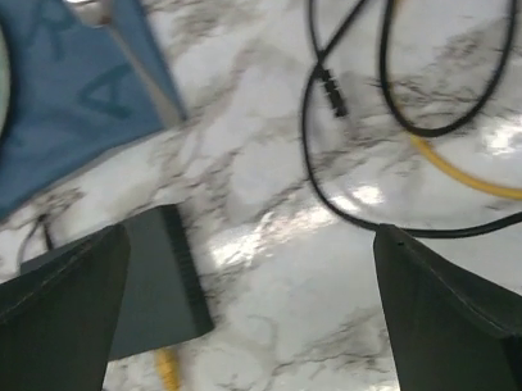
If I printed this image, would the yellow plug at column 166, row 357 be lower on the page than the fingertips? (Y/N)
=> Y.
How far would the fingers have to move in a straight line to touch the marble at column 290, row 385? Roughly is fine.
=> 9 in.
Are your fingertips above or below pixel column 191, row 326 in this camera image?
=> Above.
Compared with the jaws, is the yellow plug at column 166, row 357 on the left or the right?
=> Left.
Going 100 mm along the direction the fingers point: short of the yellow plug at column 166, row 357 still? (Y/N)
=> N.
